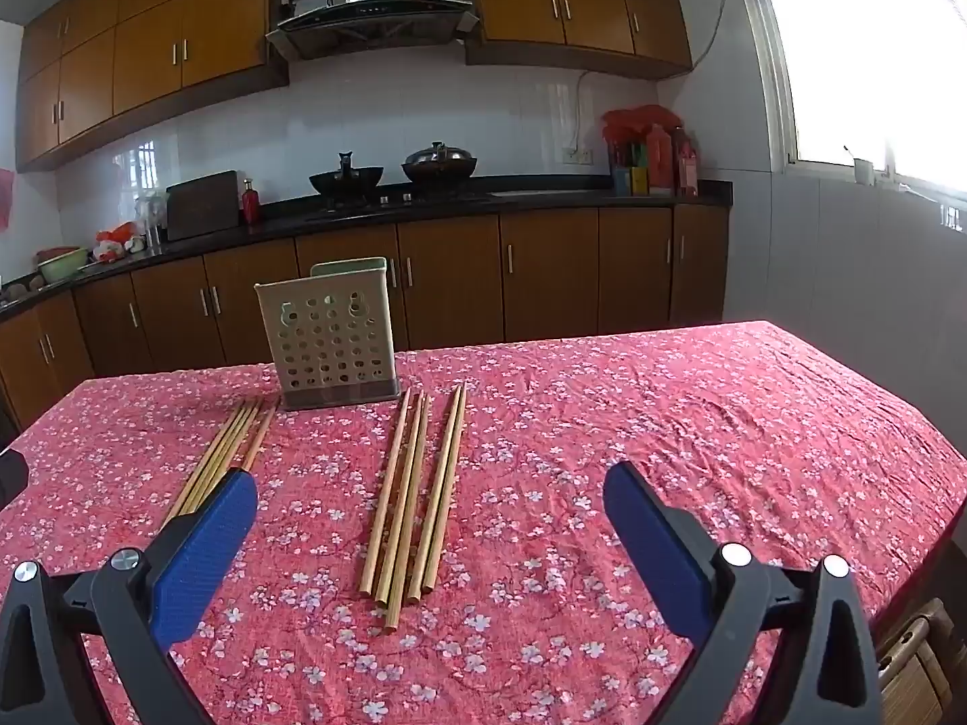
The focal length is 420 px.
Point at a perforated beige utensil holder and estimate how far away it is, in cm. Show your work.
Position in the image: (328, 323)
Edges: (269, 341), (389, 327)
Apparent size = sqrt((389 - 269)^2 + (341 - 327)^2) = 121 px
Actual size ≈ 12.5 cm
Depth = focal length * actual size / apparent size = 420 * 12.5 / 121 = 43.4 cm
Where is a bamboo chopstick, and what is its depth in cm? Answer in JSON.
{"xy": [399, 427], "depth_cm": 38.1}
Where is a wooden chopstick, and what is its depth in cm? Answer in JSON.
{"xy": [418, 464], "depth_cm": 32.9}
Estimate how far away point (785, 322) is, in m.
1.284
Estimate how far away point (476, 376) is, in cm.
48.1
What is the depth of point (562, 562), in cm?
22.6
